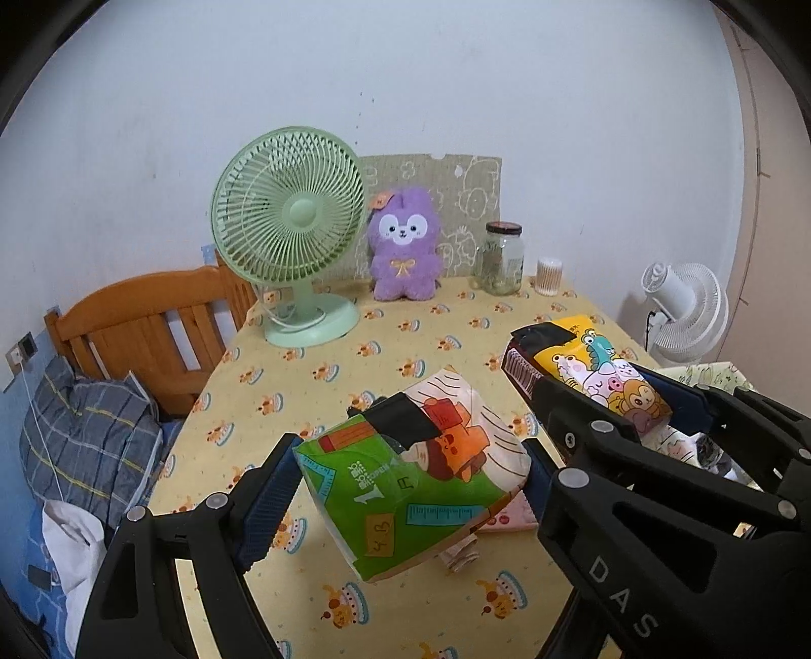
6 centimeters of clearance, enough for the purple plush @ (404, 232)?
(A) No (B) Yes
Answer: A
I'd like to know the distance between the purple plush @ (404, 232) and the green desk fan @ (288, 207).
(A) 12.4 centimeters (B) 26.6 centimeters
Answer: B
